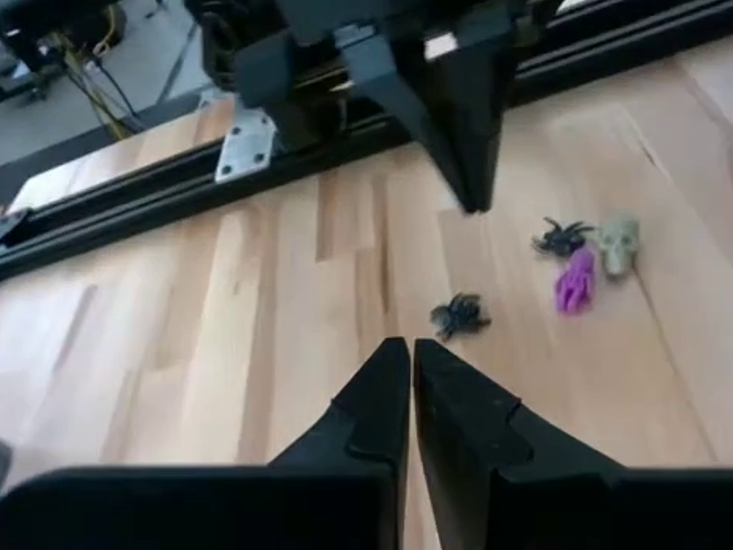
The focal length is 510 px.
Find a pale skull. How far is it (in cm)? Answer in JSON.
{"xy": [620, 228], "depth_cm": 25.5}
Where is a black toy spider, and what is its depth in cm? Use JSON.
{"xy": [565, 241], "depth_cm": 27.9}
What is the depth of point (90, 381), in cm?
35.7
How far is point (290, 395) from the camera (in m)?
0.289
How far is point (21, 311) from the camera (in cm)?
44.4
